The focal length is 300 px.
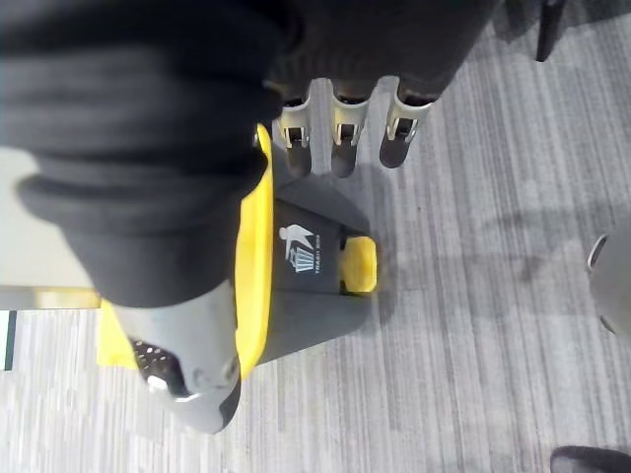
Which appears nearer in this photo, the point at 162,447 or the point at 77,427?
the point at 162,447

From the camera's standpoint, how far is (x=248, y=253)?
0.32 m

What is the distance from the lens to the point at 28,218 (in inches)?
16.74

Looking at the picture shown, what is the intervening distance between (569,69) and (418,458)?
29.20 inches

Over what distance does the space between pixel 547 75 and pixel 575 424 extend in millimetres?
579

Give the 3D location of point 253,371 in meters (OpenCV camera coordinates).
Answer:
(-0.138, 0.324, 0.782)

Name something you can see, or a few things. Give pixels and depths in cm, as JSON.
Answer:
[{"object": "dark ribbed cover", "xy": [139, 148], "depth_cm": 4.2}]

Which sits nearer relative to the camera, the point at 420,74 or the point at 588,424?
the point at 420,74

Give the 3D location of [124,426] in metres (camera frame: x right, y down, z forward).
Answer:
(-0.645, 0.632, 1.057)

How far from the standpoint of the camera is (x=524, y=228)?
0.51 m

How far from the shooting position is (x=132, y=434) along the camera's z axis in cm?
102.3

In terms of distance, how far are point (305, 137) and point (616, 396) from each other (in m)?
0.58

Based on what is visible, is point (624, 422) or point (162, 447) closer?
point (624, 422)

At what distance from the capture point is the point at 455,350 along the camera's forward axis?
539 millimetres

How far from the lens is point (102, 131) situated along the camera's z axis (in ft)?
0.13

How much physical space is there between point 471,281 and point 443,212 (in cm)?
14.2

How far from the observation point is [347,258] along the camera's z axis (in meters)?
0.62

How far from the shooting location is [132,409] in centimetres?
104.7
